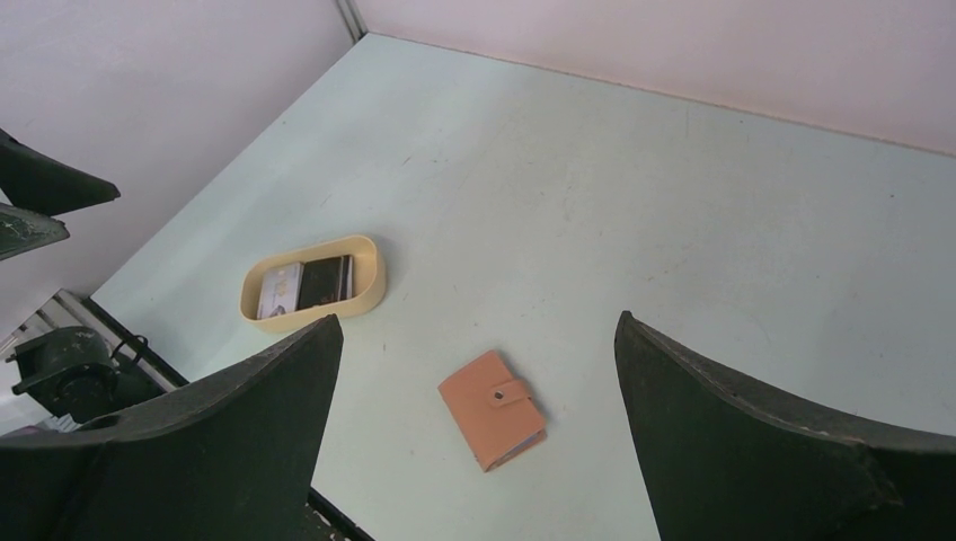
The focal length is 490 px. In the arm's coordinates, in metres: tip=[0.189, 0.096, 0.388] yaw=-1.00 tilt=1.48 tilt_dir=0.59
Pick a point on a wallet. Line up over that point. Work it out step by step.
Wallet: at (499, 419)
Spot straight below the gripper: (563, 503)
Error right in the image ≈ -0.056 m
Error up in the image ≈ 0.078 m
Image right, in the arm's axes = (cos(yaw), sin(yaw)) = (cos(-1.00), sin(-1.00)) = (0.540, -0.841)
Image up, in the arm's axes = (-sin(yaw), cos(yaw)) = (0.841, 0.540)
Move = error right · image right + error up · image up = -0.056 · (0.540, -0.841) + 0.078 · (0.841, 0.540) = (0.035, 0.089) m
Goal = tip + move = (0.189, 0.096) + (0.035, 0.089) = (0.224, 0.185) m
Distance to move = √(0.035² + 0.089²) = 0.096 m
Lined up to begin with (within 0.02 m)? 0.096 ≥ 0.02, so no
